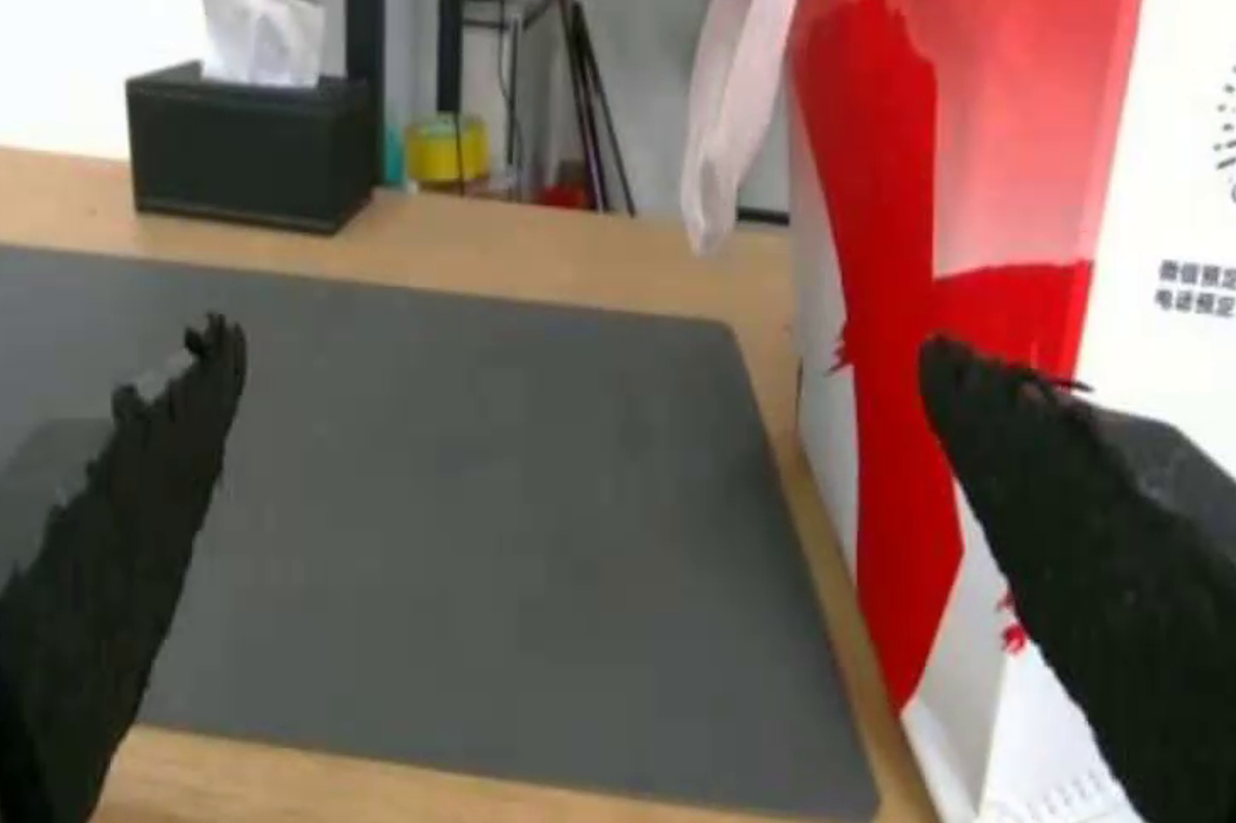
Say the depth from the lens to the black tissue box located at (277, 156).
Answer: 29.4 inches.
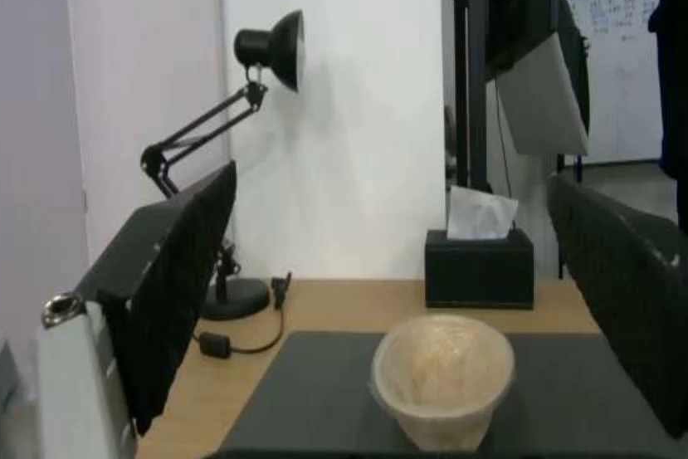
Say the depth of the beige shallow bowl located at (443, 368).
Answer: 20.3 inches.
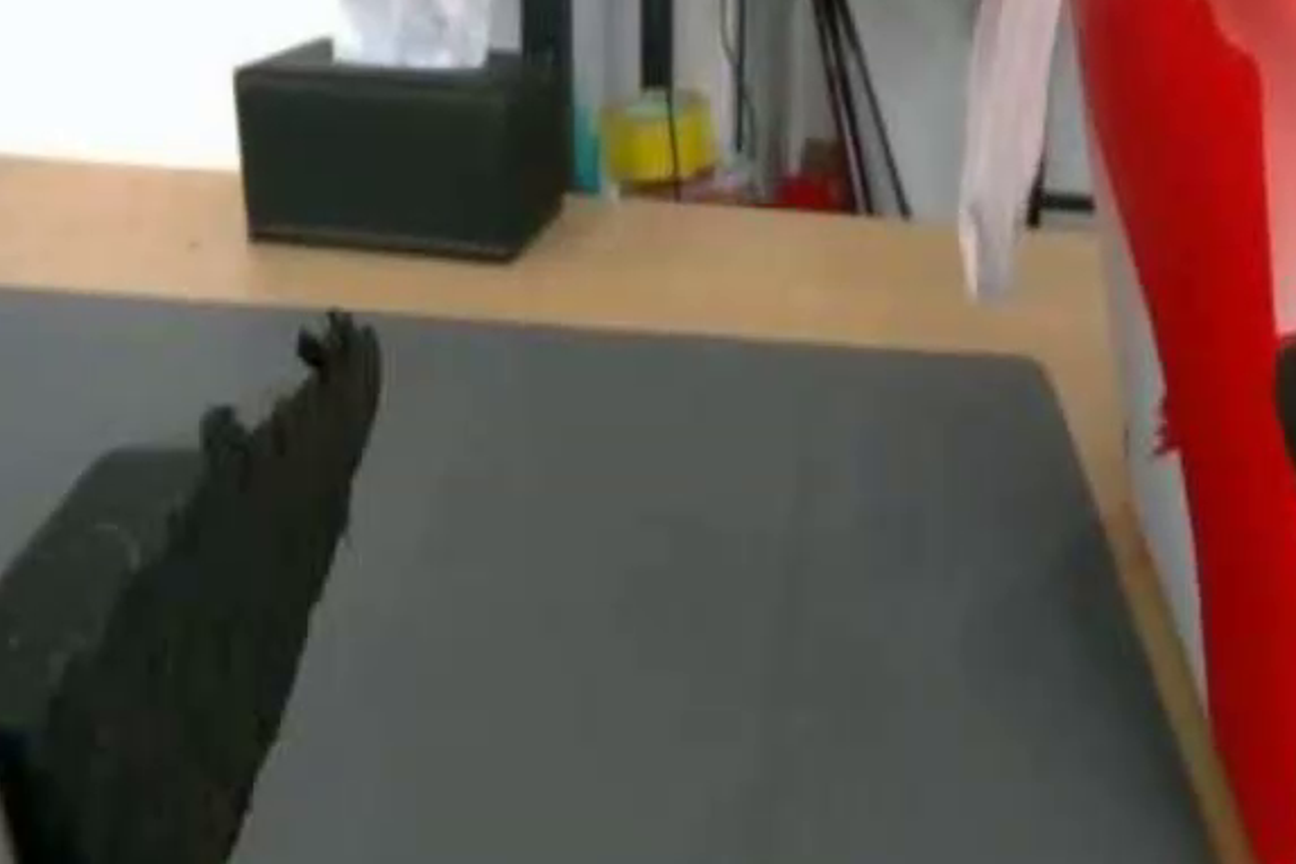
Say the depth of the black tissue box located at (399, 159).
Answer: 30.1 inches.
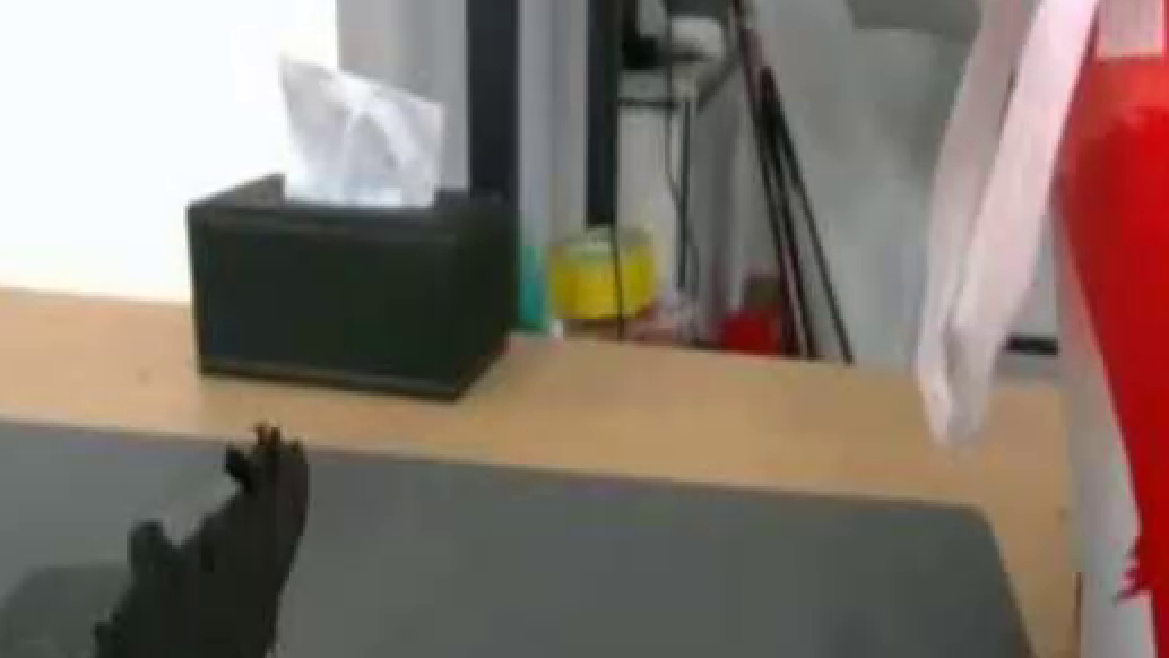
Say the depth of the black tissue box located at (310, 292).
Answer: 30.4 inches.
